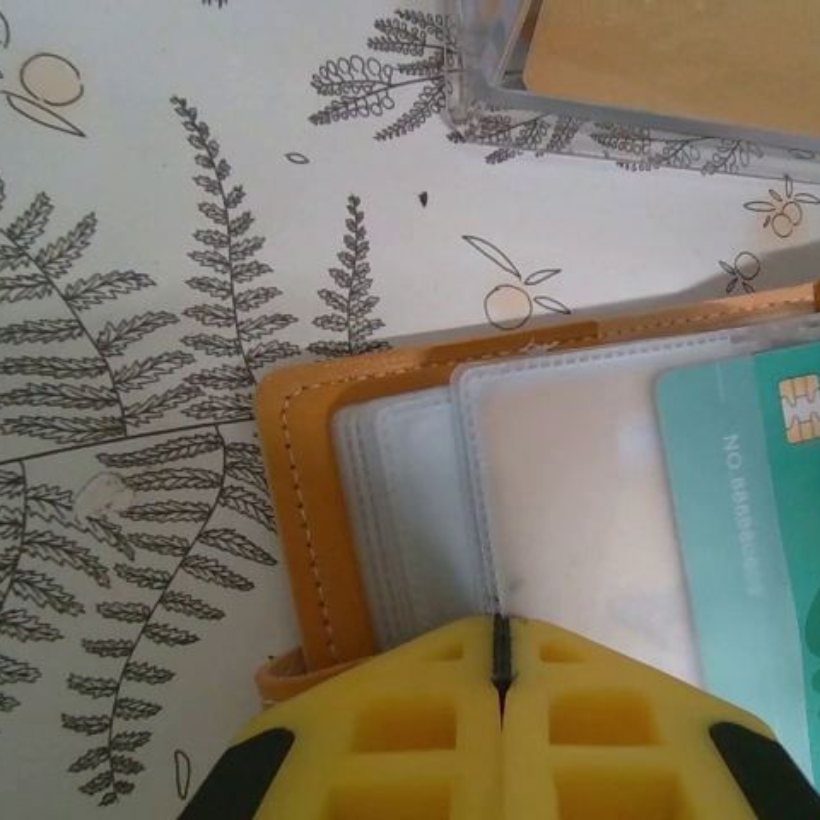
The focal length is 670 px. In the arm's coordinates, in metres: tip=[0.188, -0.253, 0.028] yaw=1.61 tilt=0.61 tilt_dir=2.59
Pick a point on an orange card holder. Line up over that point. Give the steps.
Orange card holder: pixel (298, 515)
Where the gripper would land: (461, 624)
Gap right in the picture ≈ -0.026 m
Gap up in the picture ≈ 0.019 m
Picture right, in the arm's axes = (cos(yaw), sin(yaw)) = (cos(1.61), sin(1.61)) = (-0.039, 0.999)
Picture up, in the arm's axes = (-sin(yaw), cos(yaw)) = (-0.999, -0.039)
Move = gap right × picture right + gap up × picture up = -0.026 × (-0.039, 0.999) + 0.019 × (-0.999, -0.039) = (-0.018, -0.027) m
Goal = tip + move = (0.188, -0.253) + (-0.018, -0.027) = (0.170, -0.280) m
Length of the move = √((-0.018)² + (-0.027)²) = 0.032 m
Lined up already (within 0.02 m)? 0.032 ≥ 0.02, so no
